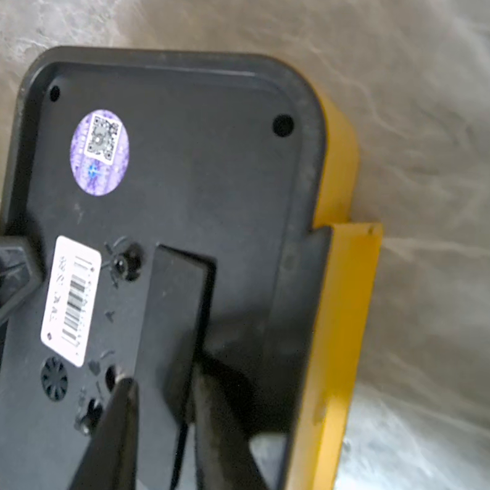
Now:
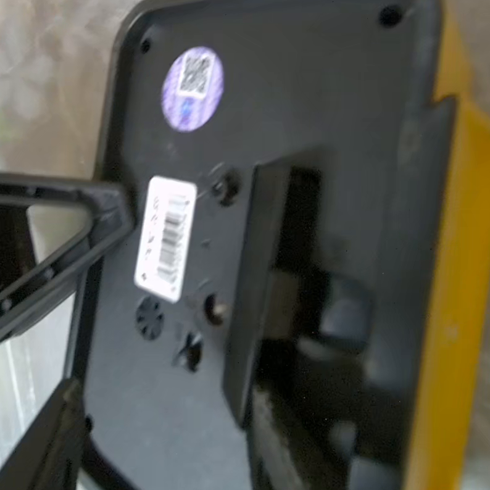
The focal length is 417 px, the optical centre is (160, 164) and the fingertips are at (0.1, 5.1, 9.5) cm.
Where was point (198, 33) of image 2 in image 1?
[105, 93]
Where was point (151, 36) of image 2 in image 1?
[59, 85]
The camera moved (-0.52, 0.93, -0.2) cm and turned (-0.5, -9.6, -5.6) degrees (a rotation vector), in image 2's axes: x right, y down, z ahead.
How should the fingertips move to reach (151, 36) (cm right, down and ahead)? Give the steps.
Match in image 1: (59, 85)
Lens distortion: small, but non-square pixels can throw off triangulation
Depth by eye ≈ 14.4 cm
Right of the camera ≈ -0.3 cm
Down from the camera ≈ -4.1 cm
From the fingertips = (right, down, depth) - fingertips = (-0.3, -4.1, 14.4) - (0.1, 5.1, 9.5) = (-0.4, -9.2, 4.9) cm
Between the fingers? no
